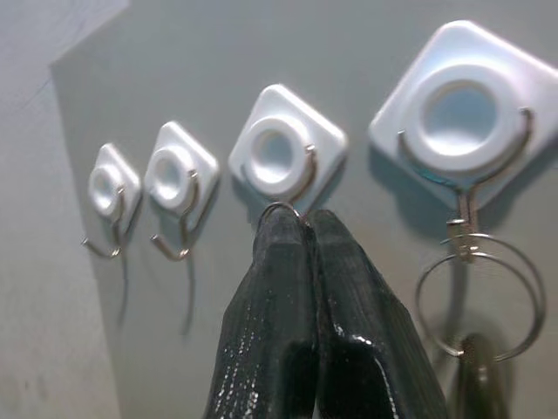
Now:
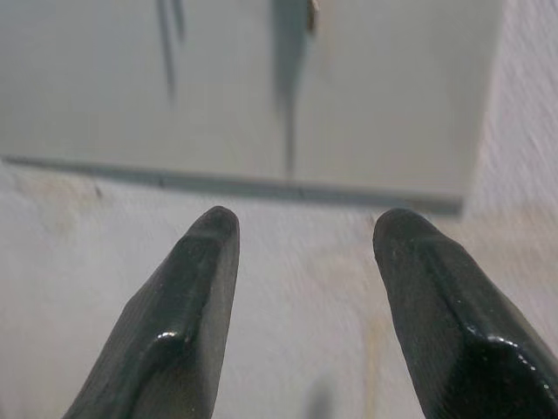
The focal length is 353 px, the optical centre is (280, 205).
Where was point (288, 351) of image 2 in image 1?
out of view
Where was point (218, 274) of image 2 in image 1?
on the gripper
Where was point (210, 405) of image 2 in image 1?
on the gripper
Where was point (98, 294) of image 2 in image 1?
out of view
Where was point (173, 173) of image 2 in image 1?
out of view
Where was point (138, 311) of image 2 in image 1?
on the gripper
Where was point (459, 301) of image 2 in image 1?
on the gripper
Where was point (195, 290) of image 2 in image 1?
on the gripper
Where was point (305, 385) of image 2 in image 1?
out of view
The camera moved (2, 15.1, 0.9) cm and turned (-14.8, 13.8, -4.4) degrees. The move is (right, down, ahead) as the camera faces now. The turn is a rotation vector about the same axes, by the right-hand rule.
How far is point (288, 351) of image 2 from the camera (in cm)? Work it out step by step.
Match in image 1: out of view, so can't triangulate
Depth ≈ 19.1 cm
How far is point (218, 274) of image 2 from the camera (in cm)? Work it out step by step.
Match in image 1: it moves with the camera, so can't triangulate
Depth ≈ 6.9 cm
